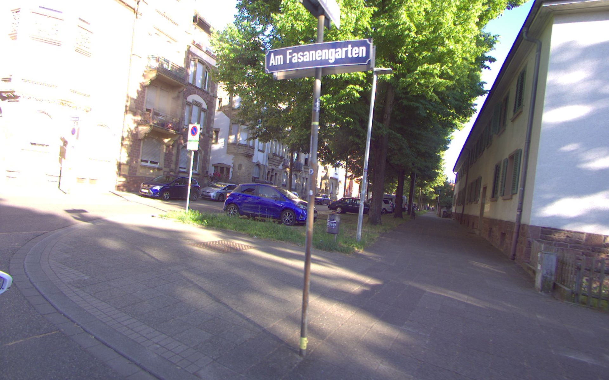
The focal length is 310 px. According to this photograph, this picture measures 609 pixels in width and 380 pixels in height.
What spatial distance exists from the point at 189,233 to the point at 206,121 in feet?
70.2

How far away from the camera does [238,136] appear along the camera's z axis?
33.0 metres

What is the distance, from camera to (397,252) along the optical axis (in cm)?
838

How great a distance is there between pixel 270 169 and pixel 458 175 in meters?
22.4

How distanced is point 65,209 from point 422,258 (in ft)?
36.1

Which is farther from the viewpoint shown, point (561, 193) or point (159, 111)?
point (159, 111)

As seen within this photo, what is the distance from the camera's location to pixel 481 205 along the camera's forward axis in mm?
16561

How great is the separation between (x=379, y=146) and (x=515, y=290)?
8.95 m

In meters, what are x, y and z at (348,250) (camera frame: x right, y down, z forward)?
(1.01, 1.20, 7.44)

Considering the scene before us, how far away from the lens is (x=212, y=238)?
7.75m

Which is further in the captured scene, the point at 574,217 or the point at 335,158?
the point at 335,158

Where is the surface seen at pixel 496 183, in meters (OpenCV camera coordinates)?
(8.23, -0.61, 13.53)

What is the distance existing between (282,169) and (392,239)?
107 feet

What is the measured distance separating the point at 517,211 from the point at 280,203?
308 inches

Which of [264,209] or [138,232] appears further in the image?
[264,209]

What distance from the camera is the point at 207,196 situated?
78.3 feet

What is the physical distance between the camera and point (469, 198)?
23111 millimetres

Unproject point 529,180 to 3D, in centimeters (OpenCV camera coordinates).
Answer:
(618, -47, 866)

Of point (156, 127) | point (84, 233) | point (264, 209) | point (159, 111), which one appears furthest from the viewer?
point (159, 111)

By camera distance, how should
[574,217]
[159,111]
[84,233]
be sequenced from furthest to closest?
1. [159,111]
2. [574,217]
3. [84,233]

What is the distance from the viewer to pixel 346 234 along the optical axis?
1057 centimetres

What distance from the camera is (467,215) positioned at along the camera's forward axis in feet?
75.9

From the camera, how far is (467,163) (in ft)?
92.9
